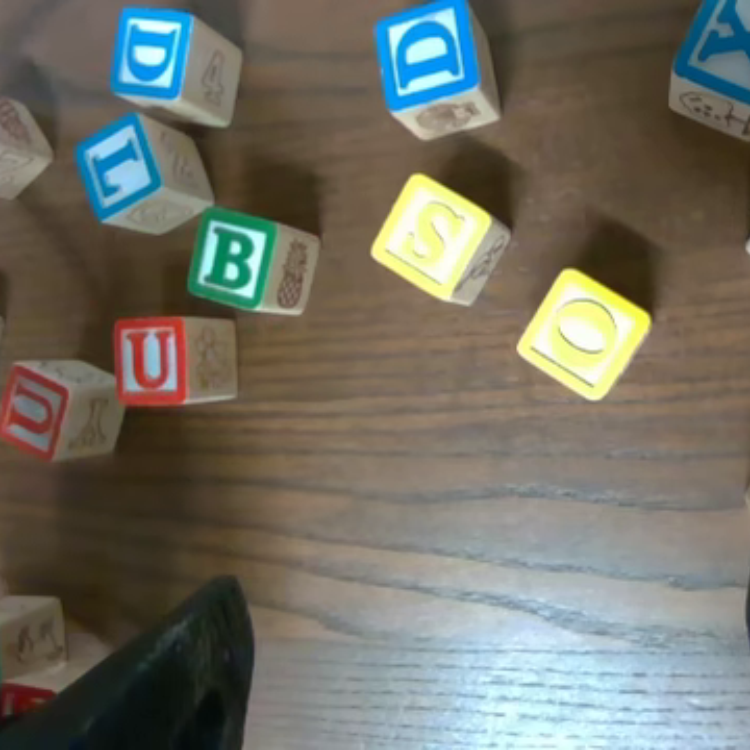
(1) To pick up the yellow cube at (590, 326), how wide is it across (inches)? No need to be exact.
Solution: 1 in.
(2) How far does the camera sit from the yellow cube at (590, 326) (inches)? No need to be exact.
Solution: 8 in.
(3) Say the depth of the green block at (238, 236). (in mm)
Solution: 225 mm.
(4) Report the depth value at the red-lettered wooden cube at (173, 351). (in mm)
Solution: 233 mm.
